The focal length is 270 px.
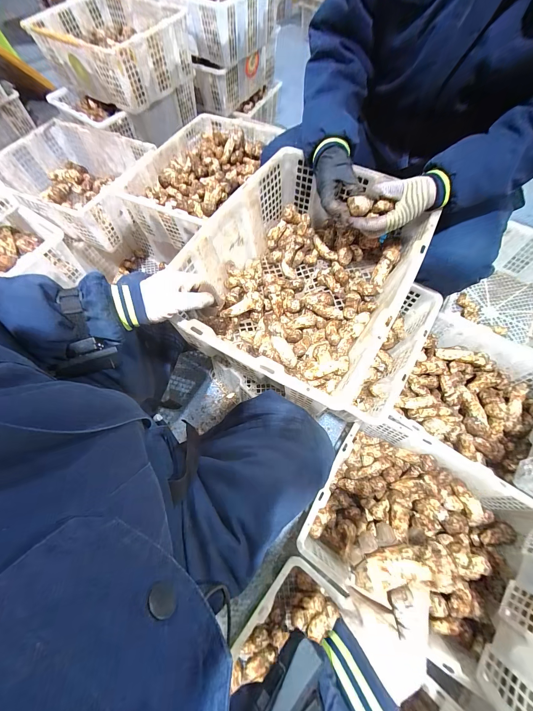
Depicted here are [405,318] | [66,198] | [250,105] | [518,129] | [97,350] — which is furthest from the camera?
[250,105]

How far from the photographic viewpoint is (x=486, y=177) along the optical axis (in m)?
0.441

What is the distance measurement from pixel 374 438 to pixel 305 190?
656 mm

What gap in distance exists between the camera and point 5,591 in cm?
10.2

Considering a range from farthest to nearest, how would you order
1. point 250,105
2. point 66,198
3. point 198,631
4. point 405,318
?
point 250,105 > point 66,198 > point 405,318 > point 198,631

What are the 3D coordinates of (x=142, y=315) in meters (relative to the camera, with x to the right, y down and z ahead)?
(-0.167, -0.054, 0.361)

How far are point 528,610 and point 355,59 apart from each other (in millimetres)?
1001

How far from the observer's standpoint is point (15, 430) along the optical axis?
13.4 cm

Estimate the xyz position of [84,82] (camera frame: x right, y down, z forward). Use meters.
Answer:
(-0.600, -0.897, 0.874)

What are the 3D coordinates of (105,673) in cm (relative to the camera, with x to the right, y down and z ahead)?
(-5.6, 11.2, 9.5)

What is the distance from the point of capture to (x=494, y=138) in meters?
0.424

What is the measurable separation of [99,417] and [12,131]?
73.92 inches

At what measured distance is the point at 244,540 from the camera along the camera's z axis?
1.128 ft

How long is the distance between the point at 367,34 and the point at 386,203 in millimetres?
312

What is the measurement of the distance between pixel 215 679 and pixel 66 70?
1461 mm

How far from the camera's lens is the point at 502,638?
1.540 feet

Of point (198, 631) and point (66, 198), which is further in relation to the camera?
point (66, 198)

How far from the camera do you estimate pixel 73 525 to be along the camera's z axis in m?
0.132

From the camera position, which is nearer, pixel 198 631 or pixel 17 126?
pixel 198 631

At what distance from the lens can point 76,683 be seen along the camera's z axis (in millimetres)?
89

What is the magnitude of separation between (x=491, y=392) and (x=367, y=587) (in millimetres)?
690

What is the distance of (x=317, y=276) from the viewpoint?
1.955ft

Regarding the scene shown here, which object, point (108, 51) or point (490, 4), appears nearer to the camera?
point (490, 4)
